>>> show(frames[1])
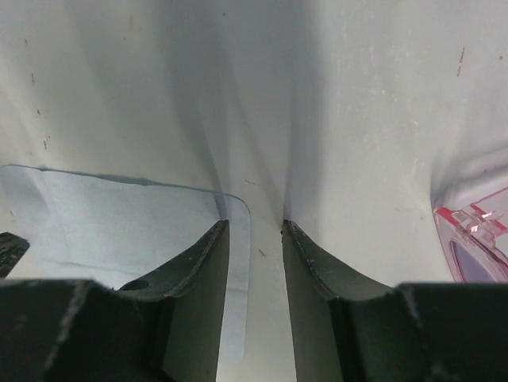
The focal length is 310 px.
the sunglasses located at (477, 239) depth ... 10.8 cm
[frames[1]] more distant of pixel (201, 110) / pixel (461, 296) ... pixel (201, 110)
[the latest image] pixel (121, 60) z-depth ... 12.3 cm
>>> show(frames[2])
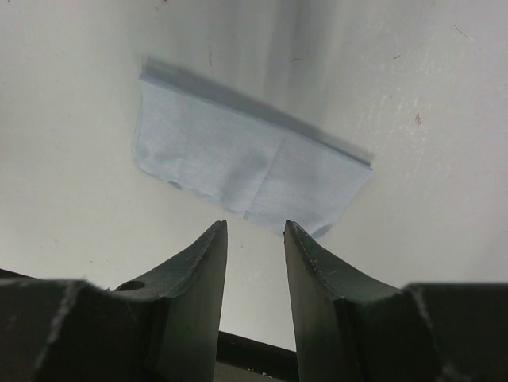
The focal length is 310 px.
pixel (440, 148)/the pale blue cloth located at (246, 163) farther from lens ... the pale blue cloth located at (246, 163)
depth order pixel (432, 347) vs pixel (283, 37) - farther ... pixel (283, 37)
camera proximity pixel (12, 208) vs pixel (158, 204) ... pixel (158, 204)
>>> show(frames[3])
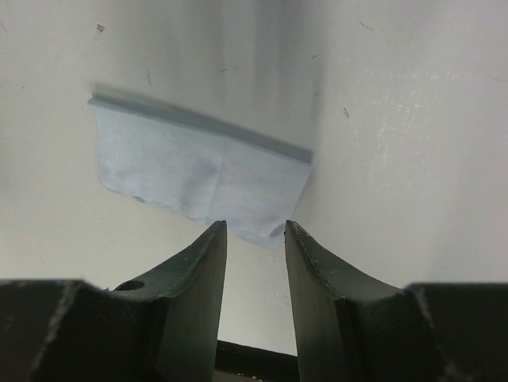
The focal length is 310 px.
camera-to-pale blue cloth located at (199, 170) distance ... 19.9 cm
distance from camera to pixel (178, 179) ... 20.6 cm
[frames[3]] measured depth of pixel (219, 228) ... 13.4 cm
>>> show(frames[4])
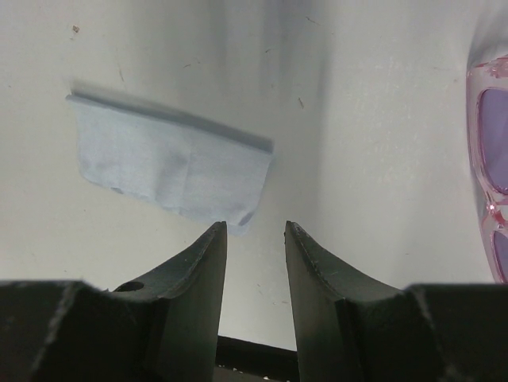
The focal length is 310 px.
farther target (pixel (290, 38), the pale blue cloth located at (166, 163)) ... the pale blue cloth located at (166, 163)
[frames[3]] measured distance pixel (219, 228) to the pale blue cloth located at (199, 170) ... 7.4 cm
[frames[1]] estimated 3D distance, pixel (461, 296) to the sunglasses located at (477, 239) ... 9.3 cm
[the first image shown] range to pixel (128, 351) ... 4.5 cm
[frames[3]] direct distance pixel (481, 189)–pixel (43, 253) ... 33.6 cm
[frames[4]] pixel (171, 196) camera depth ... 22.4 cm
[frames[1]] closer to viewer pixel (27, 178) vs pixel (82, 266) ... pixel (27, 178)
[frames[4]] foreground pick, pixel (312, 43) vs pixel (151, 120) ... pixel (312, 43)
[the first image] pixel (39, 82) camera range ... 13.4 cm
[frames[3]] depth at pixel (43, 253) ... 27.4 cm
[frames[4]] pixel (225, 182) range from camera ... 20.8 cm
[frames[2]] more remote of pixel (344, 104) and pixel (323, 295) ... pixel (344, 104)
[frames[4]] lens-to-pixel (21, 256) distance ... 29.9 cm
